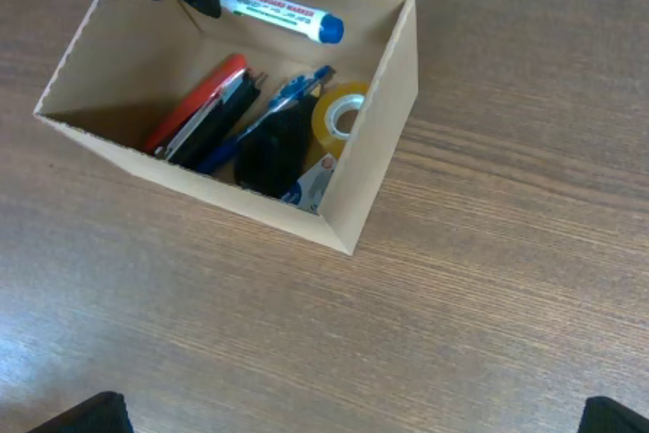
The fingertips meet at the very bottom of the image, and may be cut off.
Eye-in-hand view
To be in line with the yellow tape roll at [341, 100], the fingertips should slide 1.2 centimetres to the left.
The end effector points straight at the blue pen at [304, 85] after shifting 4.1 centimetres to the left and 3.2 centimetres up.
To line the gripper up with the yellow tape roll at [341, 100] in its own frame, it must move 2.4 centimetres up.
